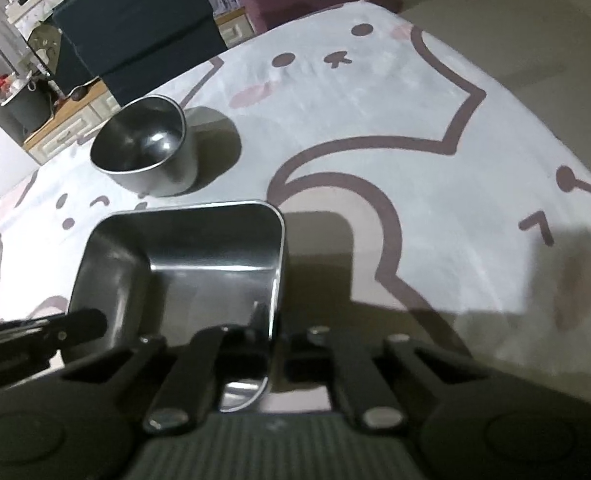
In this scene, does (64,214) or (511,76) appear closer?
(64,214)

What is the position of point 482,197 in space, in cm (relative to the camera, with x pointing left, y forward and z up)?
(-11.4, 19.9, 2.5)

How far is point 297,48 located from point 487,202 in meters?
0.244

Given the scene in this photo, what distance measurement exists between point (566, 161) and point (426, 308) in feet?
0.471

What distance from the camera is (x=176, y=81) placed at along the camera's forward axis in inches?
14.38

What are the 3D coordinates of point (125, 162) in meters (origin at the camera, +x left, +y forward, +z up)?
(0.151, 0.294, 0.069)

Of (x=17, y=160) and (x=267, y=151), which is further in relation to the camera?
(x=17, y=160)

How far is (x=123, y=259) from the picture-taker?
0.206m

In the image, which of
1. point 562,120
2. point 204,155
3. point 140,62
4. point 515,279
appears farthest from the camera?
point 562,120

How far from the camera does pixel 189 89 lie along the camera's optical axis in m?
0.347

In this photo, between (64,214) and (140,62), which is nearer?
(64,214)

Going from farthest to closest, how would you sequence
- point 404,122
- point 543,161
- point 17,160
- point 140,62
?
point 17,160 > point 140,62 > point 404,122 > point 543,161

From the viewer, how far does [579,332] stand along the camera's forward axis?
0.145m

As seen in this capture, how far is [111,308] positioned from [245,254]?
0.089 meters

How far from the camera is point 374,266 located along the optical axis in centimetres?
20.0

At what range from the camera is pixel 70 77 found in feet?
5.064

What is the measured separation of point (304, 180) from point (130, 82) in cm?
90.1

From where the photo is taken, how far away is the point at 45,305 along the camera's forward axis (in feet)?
0.858

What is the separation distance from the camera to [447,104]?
24.1 cm

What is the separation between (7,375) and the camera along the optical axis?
0.341 feet

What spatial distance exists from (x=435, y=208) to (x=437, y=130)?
66 millimetres

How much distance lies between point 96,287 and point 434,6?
2095 mm

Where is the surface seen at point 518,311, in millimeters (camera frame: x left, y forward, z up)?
(-117, 163, -38)
